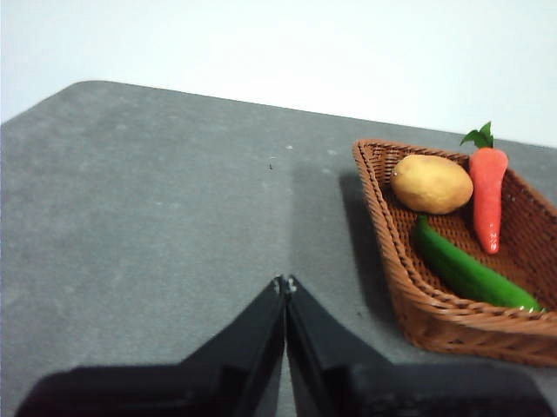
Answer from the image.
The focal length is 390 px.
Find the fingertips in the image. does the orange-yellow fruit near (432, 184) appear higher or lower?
Higher.
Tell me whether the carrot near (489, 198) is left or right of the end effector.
Right.
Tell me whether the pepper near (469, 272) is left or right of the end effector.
Right.
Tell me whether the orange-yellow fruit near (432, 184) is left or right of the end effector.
Right.
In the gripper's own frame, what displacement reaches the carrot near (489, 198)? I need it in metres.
0.213 metres right, 0.063 metres down, 0.276 metres forward.
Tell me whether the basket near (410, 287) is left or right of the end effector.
Right.
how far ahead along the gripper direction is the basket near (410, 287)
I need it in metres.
0.101 metres.
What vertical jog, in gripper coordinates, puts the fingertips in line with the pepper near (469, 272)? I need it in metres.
0.085 metres down.
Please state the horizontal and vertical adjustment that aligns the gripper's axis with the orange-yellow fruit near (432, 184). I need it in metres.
0.150 metres right, 0.046 metres down.
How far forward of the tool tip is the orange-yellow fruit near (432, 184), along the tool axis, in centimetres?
27.2 centimetres.
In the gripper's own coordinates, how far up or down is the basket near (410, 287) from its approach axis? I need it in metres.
0.062 metres down.
